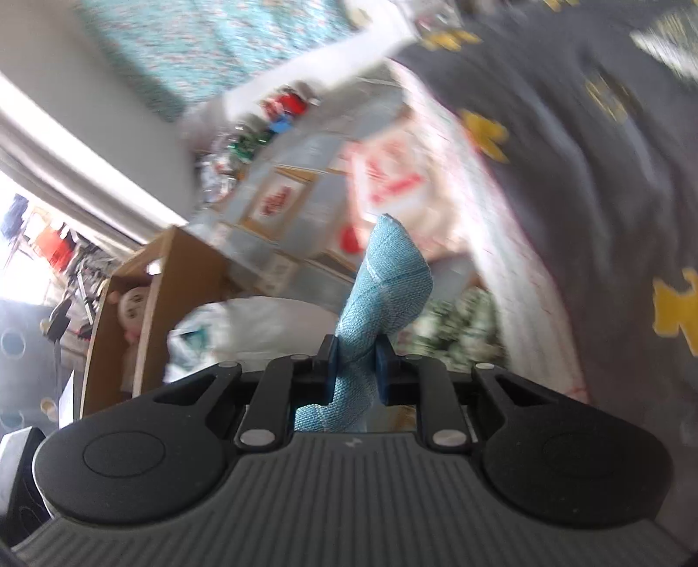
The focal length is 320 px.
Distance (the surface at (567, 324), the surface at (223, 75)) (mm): 1928
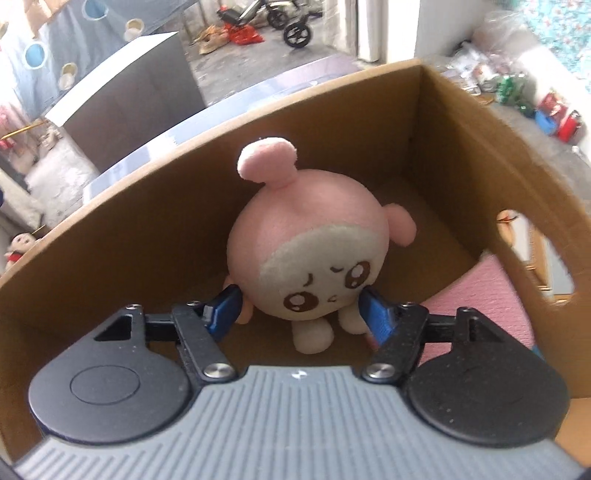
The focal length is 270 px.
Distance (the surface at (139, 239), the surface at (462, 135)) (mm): 192
